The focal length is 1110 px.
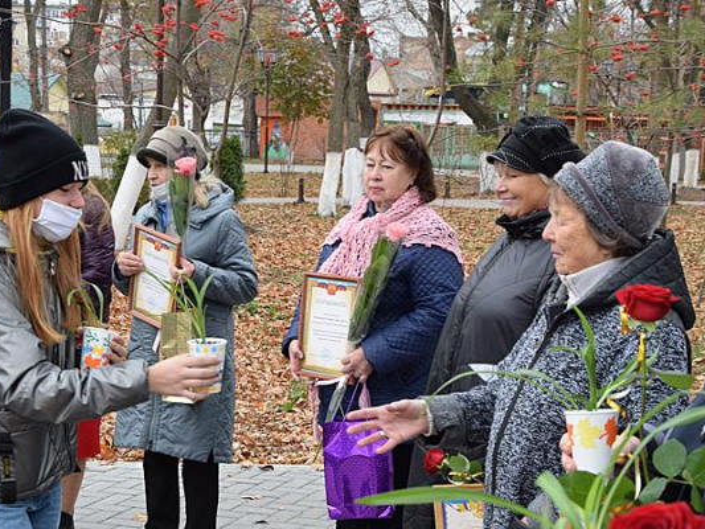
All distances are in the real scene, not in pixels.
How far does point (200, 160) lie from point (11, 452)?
2.29 meters

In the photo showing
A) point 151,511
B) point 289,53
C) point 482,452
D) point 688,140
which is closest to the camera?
point 482,452

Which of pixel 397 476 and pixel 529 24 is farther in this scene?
pixel 529 24

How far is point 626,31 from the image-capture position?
9.89m

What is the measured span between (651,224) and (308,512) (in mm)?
3906

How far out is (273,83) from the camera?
120ft

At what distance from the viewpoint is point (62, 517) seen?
5616mm

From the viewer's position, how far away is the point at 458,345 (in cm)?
385

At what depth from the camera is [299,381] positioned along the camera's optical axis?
16.6 ft

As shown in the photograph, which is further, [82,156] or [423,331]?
[423,331]

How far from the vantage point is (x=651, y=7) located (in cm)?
1063

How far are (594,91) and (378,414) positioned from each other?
936 centimetres

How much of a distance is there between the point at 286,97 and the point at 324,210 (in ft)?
50.0

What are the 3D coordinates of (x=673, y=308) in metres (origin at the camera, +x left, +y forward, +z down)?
(-0.82, 2.78, 0.11)

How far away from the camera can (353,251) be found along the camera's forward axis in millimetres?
4611

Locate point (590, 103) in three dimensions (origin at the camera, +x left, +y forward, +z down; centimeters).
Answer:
(-240, 1106, -162)

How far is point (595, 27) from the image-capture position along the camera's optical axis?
831cm

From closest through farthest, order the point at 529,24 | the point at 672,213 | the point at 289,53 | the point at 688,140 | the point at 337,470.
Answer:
the point at 337,470, the point at 688,140, the point at 529,24, the point at 672,213, the point at 289,53

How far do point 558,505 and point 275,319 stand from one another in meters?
10.5

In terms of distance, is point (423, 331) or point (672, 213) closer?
point (423, 331)

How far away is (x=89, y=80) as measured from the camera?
18494 mm

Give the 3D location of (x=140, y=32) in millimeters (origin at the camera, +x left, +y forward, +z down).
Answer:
(2163, 11453, -2377)

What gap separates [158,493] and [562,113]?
703 cm
